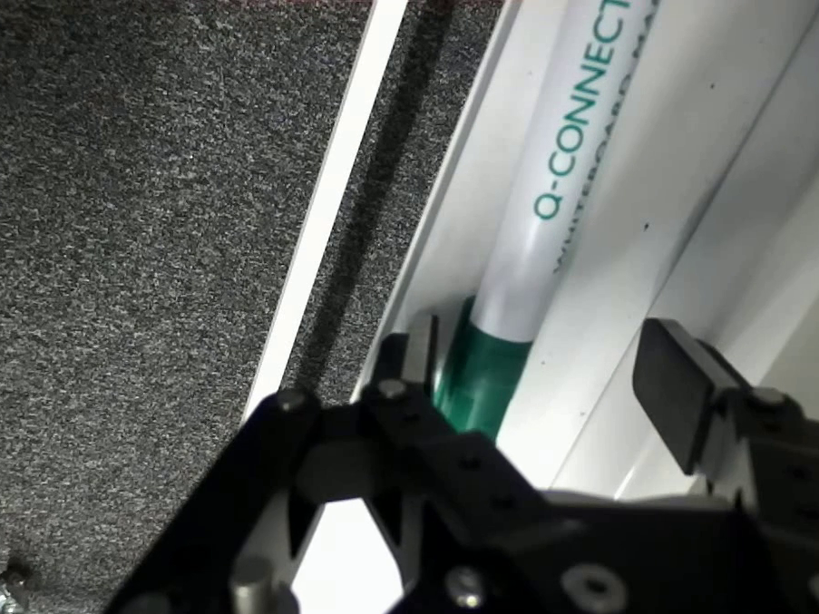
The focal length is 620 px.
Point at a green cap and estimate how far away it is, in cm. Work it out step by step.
Location: (484, 365)
Edges: (447, 358), (518, 381)
Apparent size = sqrt((518 - 447)^2 + (381 - 358)^2) = 75 px
Real size: about 2.0 cm
Depth = focal length * real size / apparent size = 620 * 2.0 / 75 = 16.5 cm
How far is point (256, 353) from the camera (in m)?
0.89
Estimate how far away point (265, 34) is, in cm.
71.2
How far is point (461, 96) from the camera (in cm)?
79.8
